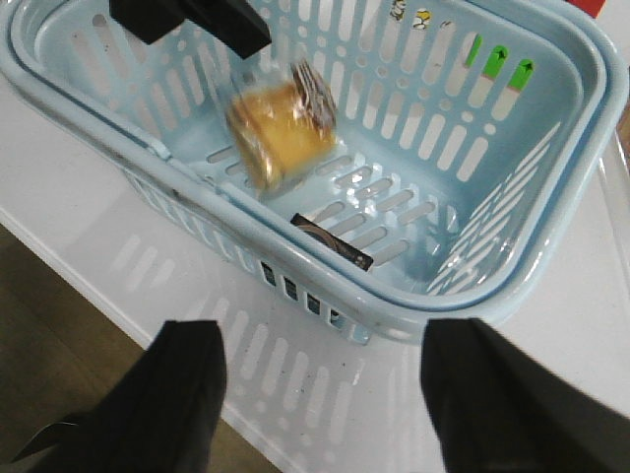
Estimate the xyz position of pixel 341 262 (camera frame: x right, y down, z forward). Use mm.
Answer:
(12, 16, 205)

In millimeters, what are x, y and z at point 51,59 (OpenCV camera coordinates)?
(-152, -97, 287)

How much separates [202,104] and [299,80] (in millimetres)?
96

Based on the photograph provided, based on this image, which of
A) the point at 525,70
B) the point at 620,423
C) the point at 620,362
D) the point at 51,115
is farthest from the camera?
the point at 620,362

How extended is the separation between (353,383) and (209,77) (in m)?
0.288

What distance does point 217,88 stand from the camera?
45.0 cm

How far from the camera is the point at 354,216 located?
0.425 m

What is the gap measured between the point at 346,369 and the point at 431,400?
28.2 cm

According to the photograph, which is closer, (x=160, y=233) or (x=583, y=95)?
(x=583, y=95)

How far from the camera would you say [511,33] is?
0.992 ft

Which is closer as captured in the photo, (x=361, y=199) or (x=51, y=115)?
(x=51, y=115)

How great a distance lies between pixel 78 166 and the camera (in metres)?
0.445

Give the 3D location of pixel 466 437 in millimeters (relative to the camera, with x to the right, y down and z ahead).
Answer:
(24, 33, 77)

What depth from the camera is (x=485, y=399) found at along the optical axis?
3.09 inches

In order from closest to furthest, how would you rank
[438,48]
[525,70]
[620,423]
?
[620,423] → [525,70] → [438,48]

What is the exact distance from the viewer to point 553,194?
22.8 centimetres

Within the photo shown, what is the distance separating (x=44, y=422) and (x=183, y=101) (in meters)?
0.993

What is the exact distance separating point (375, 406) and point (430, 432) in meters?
0.042

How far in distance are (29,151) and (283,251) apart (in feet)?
1.164

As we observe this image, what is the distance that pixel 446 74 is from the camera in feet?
1.149

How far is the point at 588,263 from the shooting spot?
418 millimetres

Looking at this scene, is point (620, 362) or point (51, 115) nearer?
point (51, 115)

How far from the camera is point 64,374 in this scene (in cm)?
114.5
